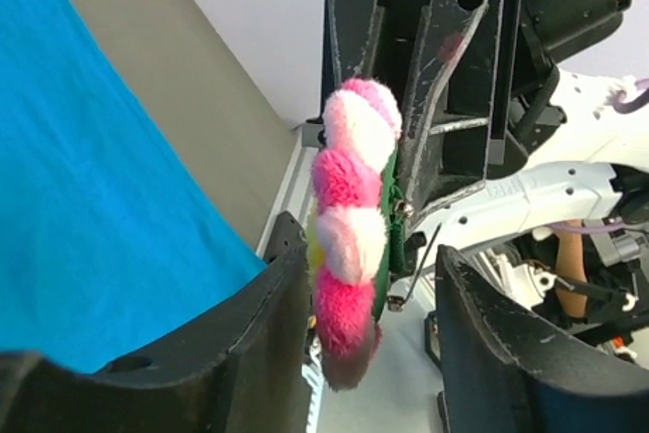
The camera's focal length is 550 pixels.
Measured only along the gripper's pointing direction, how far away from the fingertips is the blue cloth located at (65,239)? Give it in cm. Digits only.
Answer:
11.6
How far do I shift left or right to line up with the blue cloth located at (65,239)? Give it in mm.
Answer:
left 193
